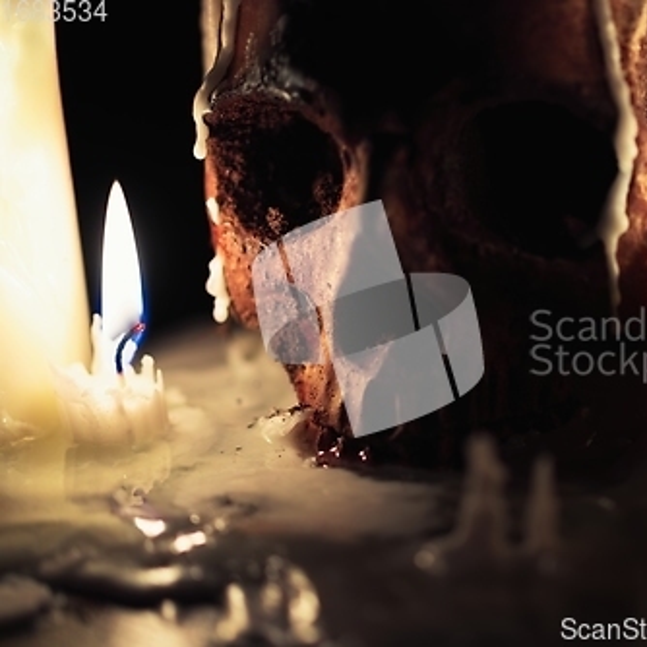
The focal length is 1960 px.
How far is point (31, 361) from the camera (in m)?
0.477
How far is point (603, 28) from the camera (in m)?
0.433
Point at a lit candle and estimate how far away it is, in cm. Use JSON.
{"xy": [113, 353], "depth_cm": 47.1}
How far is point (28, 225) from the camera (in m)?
0.478
